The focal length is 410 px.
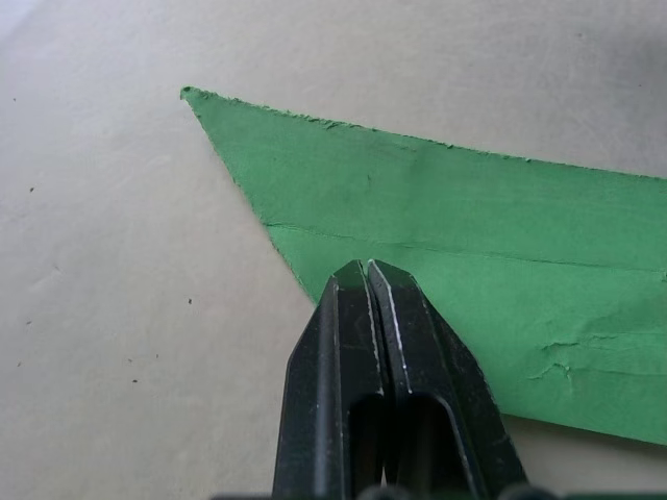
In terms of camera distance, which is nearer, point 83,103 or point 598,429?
point 598,429

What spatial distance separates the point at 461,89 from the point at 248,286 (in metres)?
0.10

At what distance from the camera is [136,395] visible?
0.09m

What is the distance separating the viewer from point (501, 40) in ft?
0.49

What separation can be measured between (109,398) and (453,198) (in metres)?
0.10

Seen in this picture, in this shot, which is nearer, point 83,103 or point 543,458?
point 543,458

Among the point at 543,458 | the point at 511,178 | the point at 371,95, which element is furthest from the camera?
the point at 371,95

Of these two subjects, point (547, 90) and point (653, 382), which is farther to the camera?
point (547, 90)

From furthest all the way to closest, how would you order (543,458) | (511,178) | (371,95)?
(371,95), (511,178), (543,458)

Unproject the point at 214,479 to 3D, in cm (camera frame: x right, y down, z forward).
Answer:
(-2.5, 4.9, 8.6)

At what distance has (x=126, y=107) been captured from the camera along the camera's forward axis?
0.439 ft

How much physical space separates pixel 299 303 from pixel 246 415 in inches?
1.14

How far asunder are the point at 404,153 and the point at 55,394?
0.11m

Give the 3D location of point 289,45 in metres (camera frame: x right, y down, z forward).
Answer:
(-0.016, -0.074, 0.147)

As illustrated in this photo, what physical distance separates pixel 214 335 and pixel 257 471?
32mm

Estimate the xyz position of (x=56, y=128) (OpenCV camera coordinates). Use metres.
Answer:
(-0.089, -0.039, 0.130)

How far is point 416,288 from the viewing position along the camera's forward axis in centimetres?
8.3

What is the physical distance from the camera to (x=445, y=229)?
0.361 feet

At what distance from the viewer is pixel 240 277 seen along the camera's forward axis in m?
0.11

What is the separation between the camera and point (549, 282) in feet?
0.34

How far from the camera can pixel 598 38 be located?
151mm

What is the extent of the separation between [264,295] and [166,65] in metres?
0.09

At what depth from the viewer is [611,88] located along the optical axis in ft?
0.46
